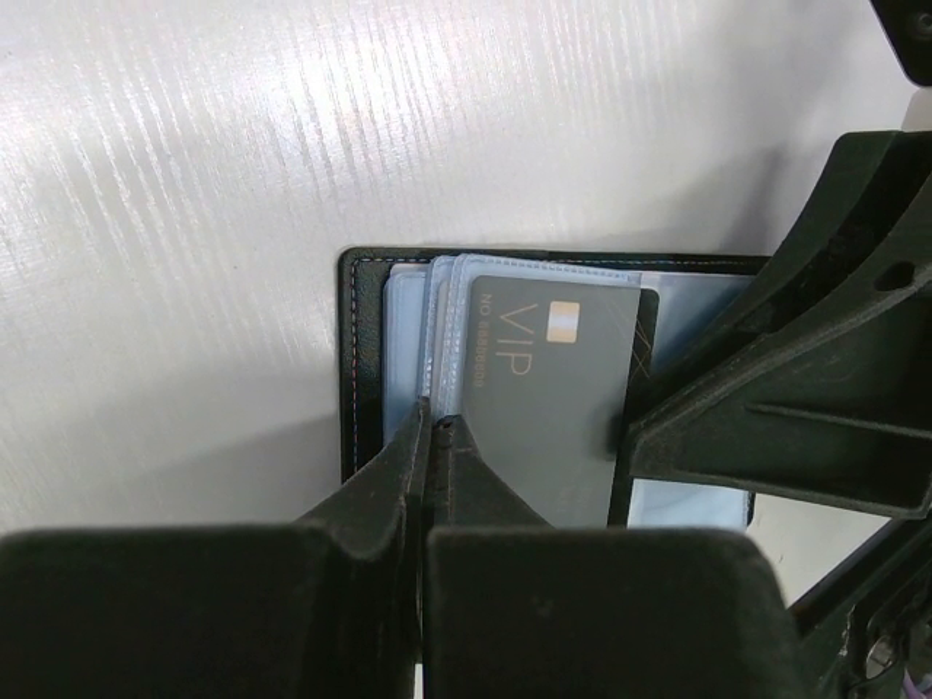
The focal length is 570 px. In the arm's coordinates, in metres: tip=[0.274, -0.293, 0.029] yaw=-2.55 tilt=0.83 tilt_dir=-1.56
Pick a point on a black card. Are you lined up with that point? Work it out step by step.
Black card: pixel (558, 350)
Spot straight below the gripper: (423, 415)
Error right in the picture ≈ 0.032 m
Error up in the picture ≈ 0.018 m
Picture right, in the arm's axes = (cos(yaw), sin(yaw)) = (cos(-2.55), sin(-2.55)) = (-0.830, -0.558)
Picture up, in the arm's axes = (-sin(yaw), cos(yaw)) = (0.558, -0.830)
Move = error right × picture right + error up × picture up = 0.032 × (-0.830, -0.558) + 0.018 × (0.558, -0.830) = (-0.017, -0.033) m
Goal = tip + move = (0.274, -0.293) + (-0.017, -0.033) = (0.257, -0.326) m
Distance to move = √((-0.017)² + (-0.033)²) = 0.037 m
Lined up (within 0.02 m)? 0.037 ≥ 0.02, so no
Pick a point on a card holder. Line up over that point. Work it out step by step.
Card holder: pixel (364, 270)
Spot straight below the gripper: (423, 415)
Error right in the picture ≈ -0.017 m
Error up in the picture ≈ 0.041 m
Picture right, in the arm's axes = (cos(yaw), sin(yaw)) = (cos(-2.55), sin(-2.55)) = (-0.830, -0.558)
Picture up, in the arm's axes = (-sin(yaw), cos(yaw)) = (0.558, -0.830)
Move = error right × picture right + error up × picture up = -0.017 × (-0.830, -0.558) + 0.041 × (0.558, -0.830) = (0.037, -0.025) m
Goal = tip + move = (0.274, -0.293) + (0.037, -0.025) = (0.311, -0.318) m
Distance to move = √(0.037² + (-0.025)²) = 0.045 m
Already lined up (within 0.02 m)? 0.045 ≥ 0.02, so no
